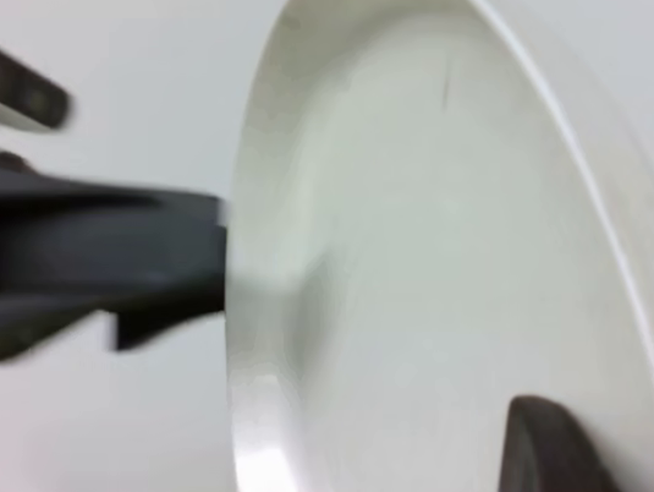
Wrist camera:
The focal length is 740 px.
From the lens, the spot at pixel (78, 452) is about 829 mm away.
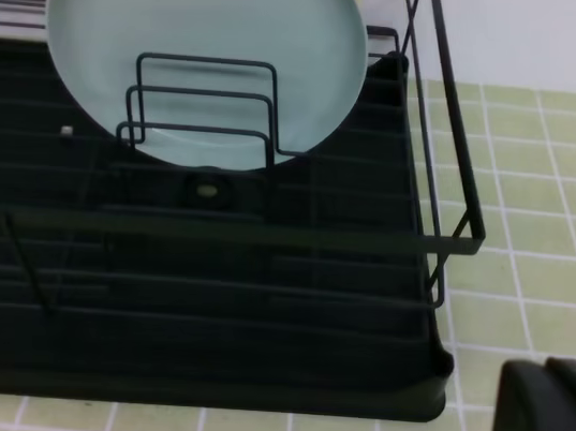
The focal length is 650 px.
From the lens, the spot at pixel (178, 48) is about 422 mm away.
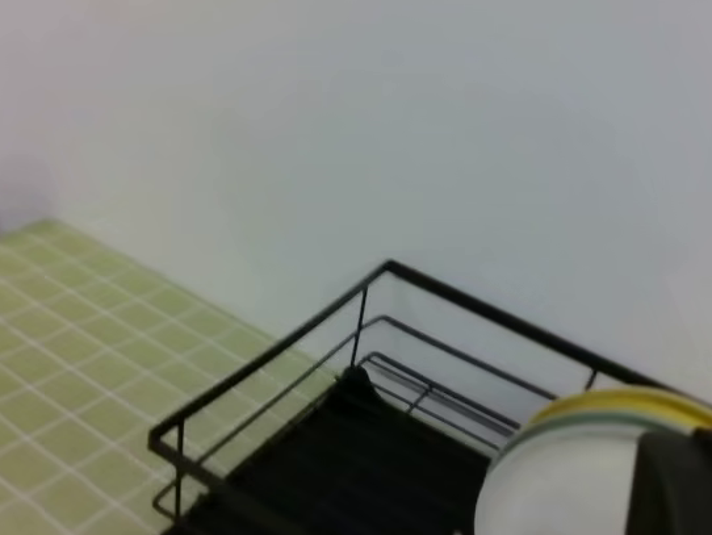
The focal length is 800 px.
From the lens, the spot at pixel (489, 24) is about 563 mm away.
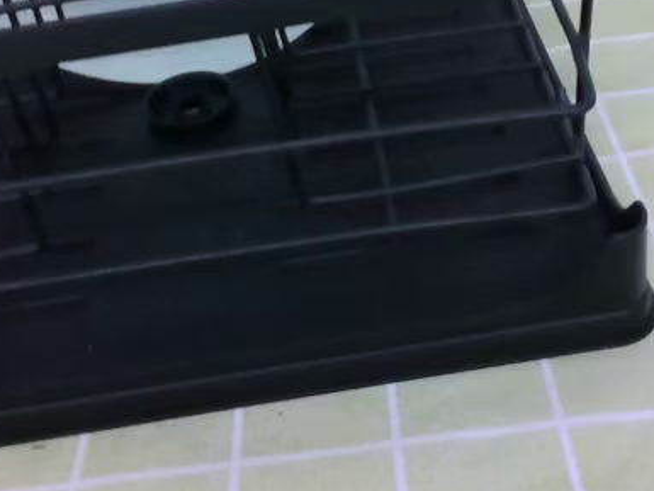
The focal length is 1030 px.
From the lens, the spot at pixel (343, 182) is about 383 mm away.
